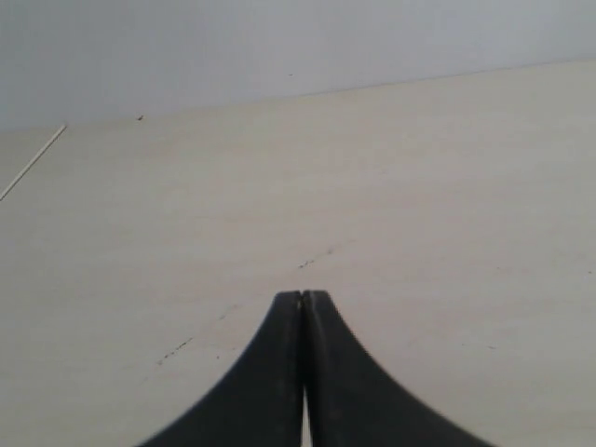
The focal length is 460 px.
> Can you tell me whether the spot at (312,130) or the spot at (51,248) is closer to the camera?
spot at (51,248)
> Can you tell me whether the spot at (157,379) or the spot at (273,229) is closer to the camera?
spot at (157,379)
> Can you tell me whether the spot at (86,187) or the spot at (432,377) is closer to the camera?
spot at (432,377)
> If I'm looking through this camera, how far away is the spot at (289,191) (mm)? Just the number.
477
